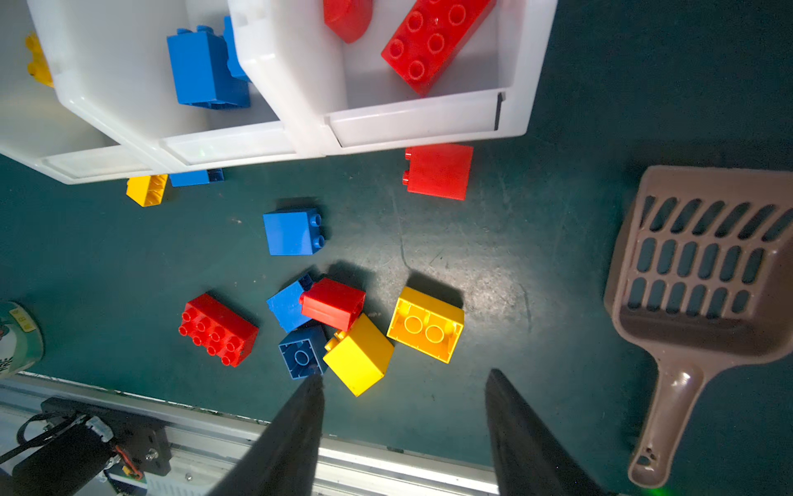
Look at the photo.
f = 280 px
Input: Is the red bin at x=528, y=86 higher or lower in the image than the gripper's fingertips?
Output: higher
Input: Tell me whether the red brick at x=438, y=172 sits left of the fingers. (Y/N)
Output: N
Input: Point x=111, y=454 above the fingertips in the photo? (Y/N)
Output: N
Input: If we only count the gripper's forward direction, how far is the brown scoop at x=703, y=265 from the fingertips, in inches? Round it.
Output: 3
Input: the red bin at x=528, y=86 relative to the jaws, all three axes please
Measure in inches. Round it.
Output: 2 to the right, then 3 up, then 3 forward
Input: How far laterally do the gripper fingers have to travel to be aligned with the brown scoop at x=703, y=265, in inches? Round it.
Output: 7 to the right
